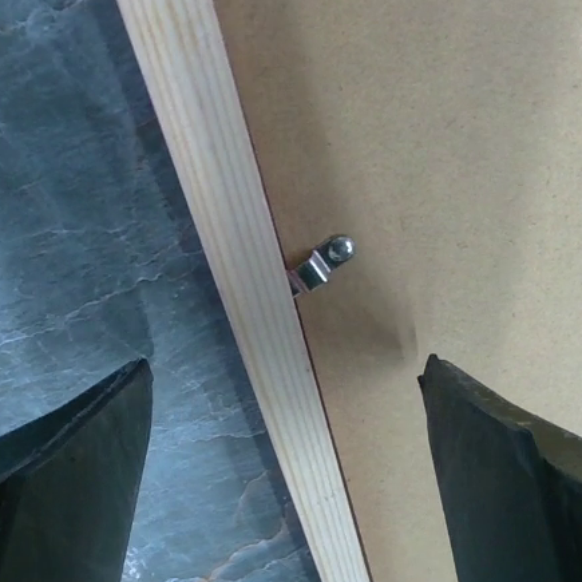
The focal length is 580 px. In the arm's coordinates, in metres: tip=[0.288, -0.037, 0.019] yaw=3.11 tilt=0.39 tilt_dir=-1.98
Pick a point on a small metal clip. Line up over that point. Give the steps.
Small metal clip: pixel (309, 276)
Where the gripper would land: (285, 358)
Error right in the picture ≈ 0.006 m
Error up in the picture ≈ 0.022 m
Picture right, in the arm's axes = (cos(yaw), sin(yaw)) = (cos(3.11), sin(3.11)) = (-1.000, 0.032)
Picture up, in the arm's axes = (-sin(yaw), cos(yaw)) = (-0.032, -1.000)
Move = error right × picture right + error up × picture up = 0.006 × (-1.000, 0.032) + 0.022 × (-0.032, -1.000) = (-0.007, -0.022) m
Target = tip + move = (0.288, -0.037) + (-0.007, -0.022) = (0.281, -0.059) m
Distance to move = √((-0.007)² + (-0.022)²) = 0.023 m
Lined up to begin with (within 0.02 m)? 0.023 ≥ 0.02, so no
